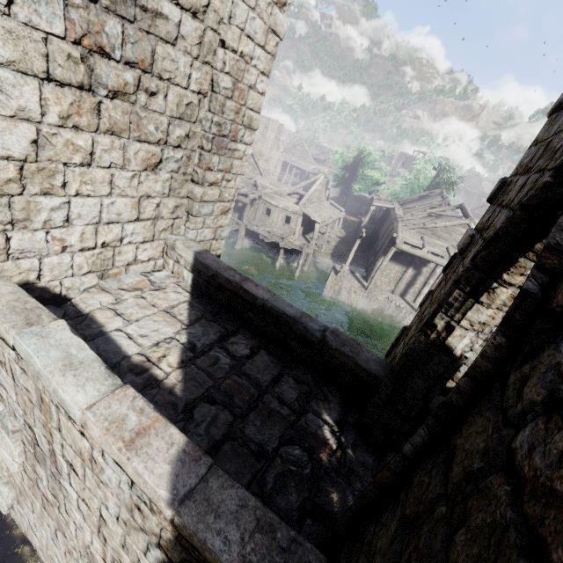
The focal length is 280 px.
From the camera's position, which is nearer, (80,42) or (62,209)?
(80,42)

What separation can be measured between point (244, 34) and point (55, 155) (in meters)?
3.61

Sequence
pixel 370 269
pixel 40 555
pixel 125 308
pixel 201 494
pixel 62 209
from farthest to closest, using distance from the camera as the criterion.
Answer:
pixel 370 269
pixel 40 555
pixel 125 308
pixel 62 209
pixel 201 494

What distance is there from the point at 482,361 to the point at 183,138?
559 cm

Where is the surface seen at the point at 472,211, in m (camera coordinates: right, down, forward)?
(38.42, -14.04, 56.53)

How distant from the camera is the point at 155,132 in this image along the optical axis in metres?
4.71

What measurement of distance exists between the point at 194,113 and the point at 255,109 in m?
1.41

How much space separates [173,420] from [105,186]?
3714 millimetres

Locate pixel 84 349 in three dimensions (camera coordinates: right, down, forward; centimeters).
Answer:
(-219, 76, 313)

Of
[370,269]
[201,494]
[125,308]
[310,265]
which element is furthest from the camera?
[310,265]

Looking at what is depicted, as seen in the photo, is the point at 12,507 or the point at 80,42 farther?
the point at 12,507

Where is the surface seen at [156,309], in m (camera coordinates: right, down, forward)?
(-2.31, 0.51, 5.18)

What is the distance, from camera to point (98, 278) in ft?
17.3

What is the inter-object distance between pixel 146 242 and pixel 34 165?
2.26 m

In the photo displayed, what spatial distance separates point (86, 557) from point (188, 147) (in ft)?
21.7

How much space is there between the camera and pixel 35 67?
3.20 m

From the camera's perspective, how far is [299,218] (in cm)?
2814

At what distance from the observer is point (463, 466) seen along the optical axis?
4.38 ft

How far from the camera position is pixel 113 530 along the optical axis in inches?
120

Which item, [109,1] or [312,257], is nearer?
[109,1]

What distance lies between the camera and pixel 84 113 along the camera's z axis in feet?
12.4

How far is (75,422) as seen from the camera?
8.82 feet

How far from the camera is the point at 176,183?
5.59m
